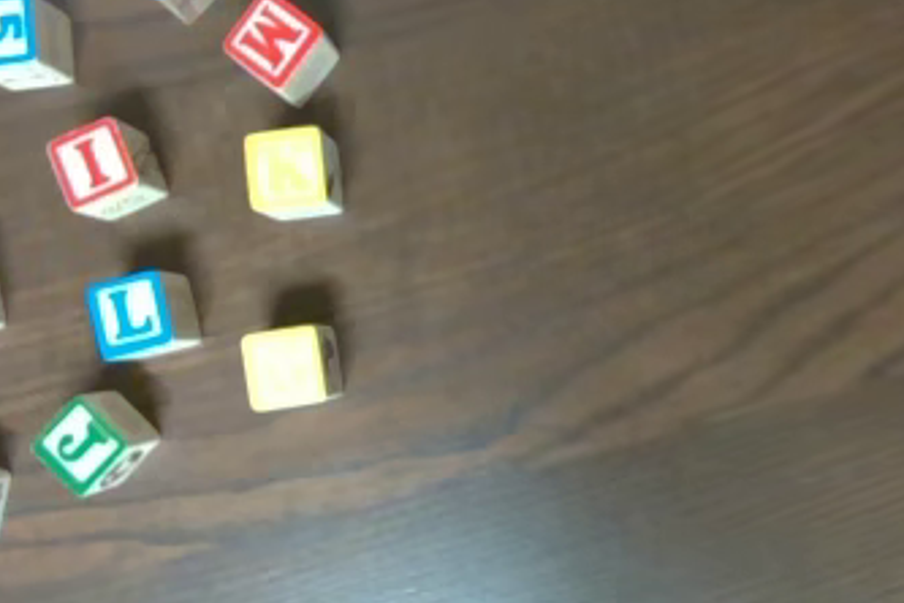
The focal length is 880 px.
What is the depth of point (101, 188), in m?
0.349
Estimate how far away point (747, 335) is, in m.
0.370
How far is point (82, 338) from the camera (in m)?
0.381
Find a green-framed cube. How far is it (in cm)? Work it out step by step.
Position in the image: (99, 441)
Edges: (60, 478), (131, 407)
Size in the image = sqrt((131 - 60)**2 + (478 - 407)**2) = 100 px
Actual size ~ 3.8 cm
Depth = focal length * actual size / size in the image = 880 * 3.8 / 100 = 33.4 cm
